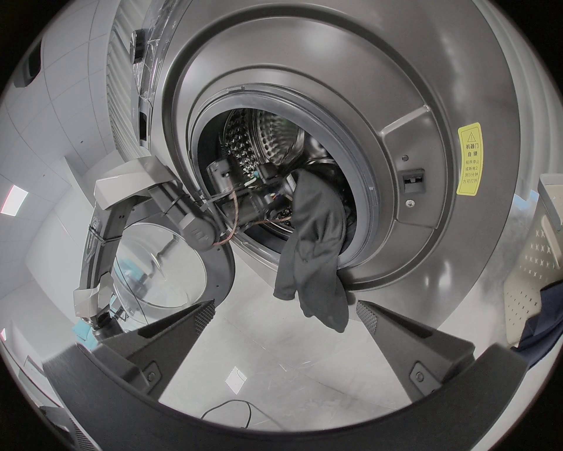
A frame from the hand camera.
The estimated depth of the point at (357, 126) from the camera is 9.6 centimeters.
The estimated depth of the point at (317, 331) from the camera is 45.2 centimeters.
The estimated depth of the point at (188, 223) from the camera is 20.0 centimeters.
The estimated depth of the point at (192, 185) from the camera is 32.8 centimeters.
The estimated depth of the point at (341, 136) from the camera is 10.5 centimeters.
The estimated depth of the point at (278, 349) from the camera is 46.1 centimeters.
